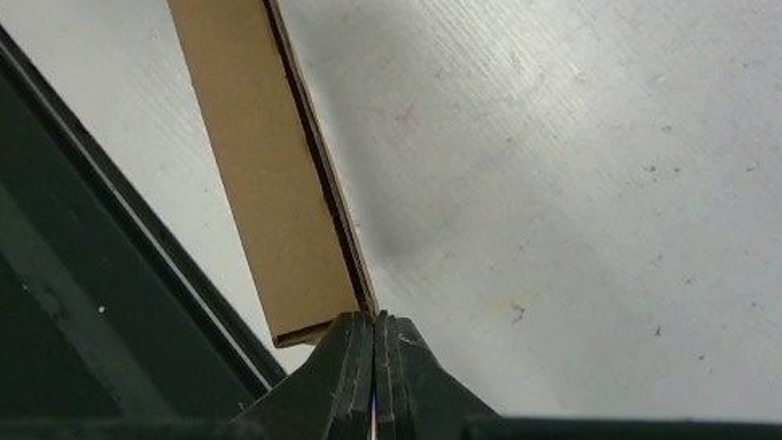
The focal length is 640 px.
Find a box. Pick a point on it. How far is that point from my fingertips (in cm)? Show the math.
Where the fingertips would meet: pixel (364, 298), depth ≈ 14.9 cm
Box: pixel (300, 240), depth ≈ 16.0 cm
Ahead = object depth − fingertip depth = 16.0 − 14.9 = 1.1 cm
Right of the fingertips ≈ -1.6 cm
Down from the fingertips ≈ -1.3 cm
Straight-line distance = √(ahead² + right² + down²) = √(1.1² + (-1.6)² + (-1.3)²) = 2.3 cm
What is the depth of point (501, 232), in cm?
28.5
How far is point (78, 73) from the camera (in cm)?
31.5
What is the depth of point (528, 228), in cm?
28.3
